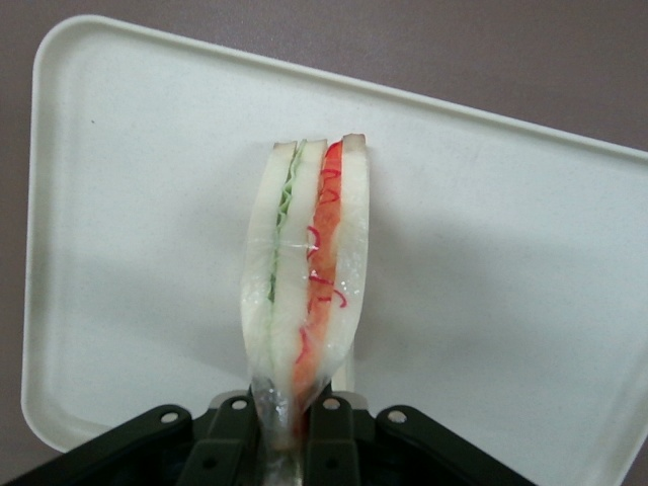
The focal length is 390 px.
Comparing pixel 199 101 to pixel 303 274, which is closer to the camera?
pixel 303 274

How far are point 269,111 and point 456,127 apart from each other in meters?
0.099

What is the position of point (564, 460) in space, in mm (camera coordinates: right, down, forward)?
(152, 135, 249)

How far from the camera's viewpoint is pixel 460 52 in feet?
0.646

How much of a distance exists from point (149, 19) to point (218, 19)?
0.036 meters

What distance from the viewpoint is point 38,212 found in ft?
0.743

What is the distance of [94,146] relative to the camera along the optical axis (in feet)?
0.717

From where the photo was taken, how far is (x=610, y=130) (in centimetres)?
20.2

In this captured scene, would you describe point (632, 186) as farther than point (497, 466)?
Yes

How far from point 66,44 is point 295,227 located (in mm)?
163

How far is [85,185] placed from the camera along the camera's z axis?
0.736 ft

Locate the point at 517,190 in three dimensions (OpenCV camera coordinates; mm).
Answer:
(103, -31, 211)

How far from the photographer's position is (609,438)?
24.3cm

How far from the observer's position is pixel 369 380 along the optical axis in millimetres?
243

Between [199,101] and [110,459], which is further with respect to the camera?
[199,101]

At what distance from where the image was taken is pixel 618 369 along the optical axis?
0.232 m

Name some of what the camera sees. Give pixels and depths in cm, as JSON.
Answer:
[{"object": "sandwich", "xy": [307, 304], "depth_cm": 13.6}]

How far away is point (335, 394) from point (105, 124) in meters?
0.192
